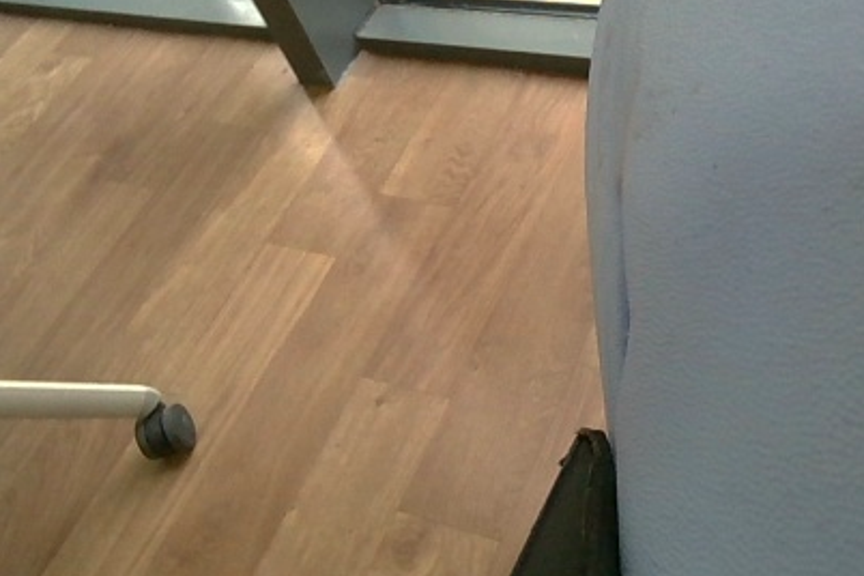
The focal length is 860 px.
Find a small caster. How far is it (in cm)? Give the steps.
Position in the image: (166, 433)
Edges: (136, 432), (194, 432)
Size in pixels = 194 - 136 = 58 px
True size ~ 5.4 cm
Depth = focal length * true size / size in pixels = 860 * 5.4 / 58 = 80.1 cm
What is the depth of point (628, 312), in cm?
7.8
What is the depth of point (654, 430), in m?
0.073
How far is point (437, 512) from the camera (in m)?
0.757
